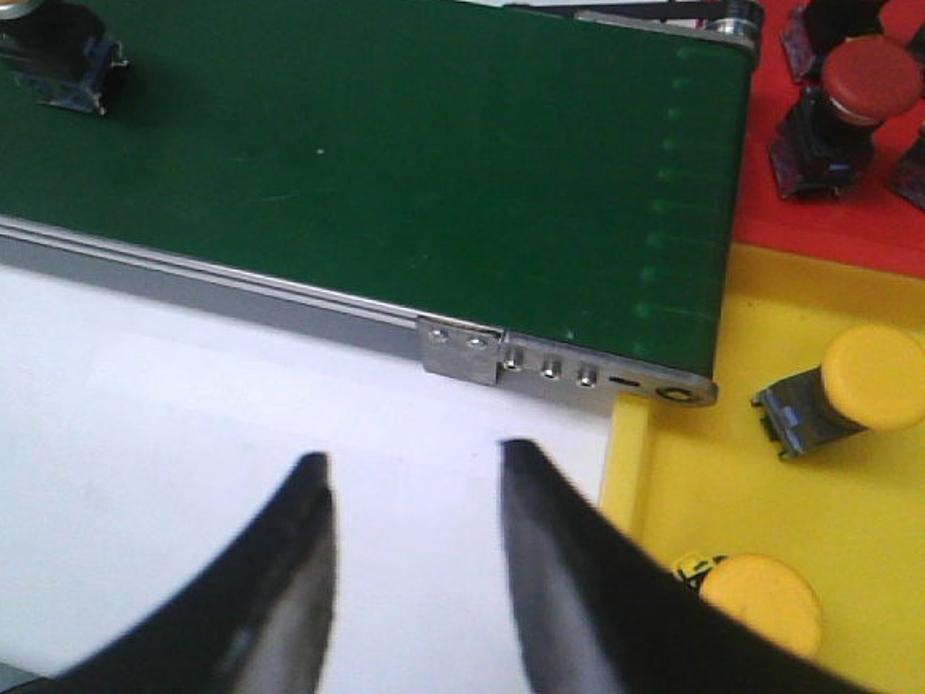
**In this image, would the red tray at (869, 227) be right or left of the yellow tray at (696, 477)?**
right

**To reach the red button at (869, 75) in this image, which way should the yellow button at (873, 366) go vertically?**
up

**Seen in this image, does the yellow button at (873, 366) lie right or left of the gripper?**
right

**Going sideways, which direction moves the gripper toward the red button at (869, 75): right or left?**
right

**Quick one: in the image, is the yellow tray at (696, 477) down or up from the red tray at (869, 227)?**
down

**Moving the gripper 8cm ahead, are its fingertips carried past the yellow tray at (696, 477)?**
nope

